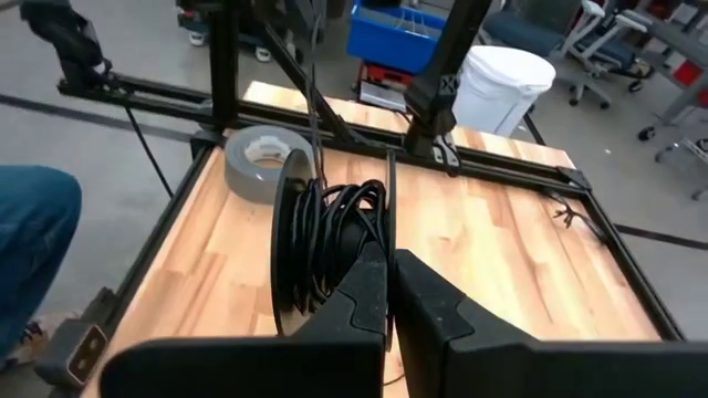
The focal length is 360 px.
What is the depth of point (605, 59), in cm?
307.1
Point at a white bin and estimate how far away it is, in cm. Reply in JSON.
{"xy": [507, 76], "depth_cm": 161.6}
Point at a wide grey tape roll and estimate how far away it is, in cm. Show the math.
Location: (261, 143)
Edge pixels: (231, 189), (292, 130)
Size in pixels = sqrt((292 - 231)^2 + (189 - 130)^2) = 85 px
Real size ≈ 14.1 cm
Depth = focal length * real size / size in pixels = 360 * 14.1 / 85 = 59.7 cm
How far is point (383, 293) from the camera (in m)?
0.075
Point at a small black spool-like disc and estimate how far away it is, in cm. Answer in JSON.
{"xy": [295, 173], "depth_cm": 12.7}
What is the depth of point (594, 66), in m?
3.121
